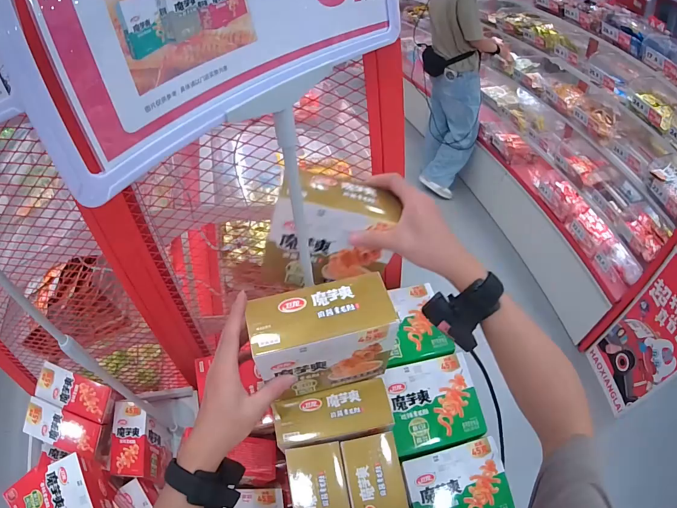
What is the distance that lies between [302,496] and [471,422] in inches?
9.97

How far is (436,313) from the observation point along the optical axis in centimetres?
39.4

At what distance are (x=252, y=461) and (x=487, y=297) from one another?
38.6cm

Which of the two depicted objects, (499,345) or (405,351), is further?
(405,351)

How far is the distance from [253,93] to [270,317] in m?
0.204

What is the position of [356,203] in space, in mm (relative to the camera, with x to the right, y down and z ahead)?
(19, -53, 386)

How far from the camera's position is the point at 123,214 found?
0.381 metres

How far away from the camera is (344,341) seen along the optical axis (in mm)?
339

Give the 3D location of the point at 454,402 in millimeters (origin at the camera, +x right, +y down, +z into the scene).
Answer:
(165, 200, 467)

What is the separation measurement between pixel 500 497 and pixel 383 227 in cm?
37.7

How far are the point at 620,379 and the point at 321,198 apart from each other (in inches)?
66.46

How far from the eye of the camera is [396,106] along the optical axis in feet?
1.297

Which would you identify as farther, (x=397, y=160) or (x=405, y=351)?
(x=405, y=351)

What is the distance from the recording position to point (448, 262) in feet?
1.188

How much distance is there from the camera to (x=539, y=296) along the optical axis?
66.09 inches

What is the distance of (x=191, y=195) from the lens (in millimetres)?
406

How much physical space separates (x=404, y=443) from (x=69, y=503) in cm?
45.0

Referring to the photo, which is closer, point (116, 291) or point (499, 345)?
point (499, 345)

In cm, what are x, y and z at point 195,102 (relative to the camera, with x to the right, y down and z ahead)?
(-7.6, -8.6, 18.3)

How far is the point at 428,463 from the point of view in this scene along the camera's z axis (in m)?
0.413

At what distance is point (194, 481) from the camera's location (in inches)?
10.71
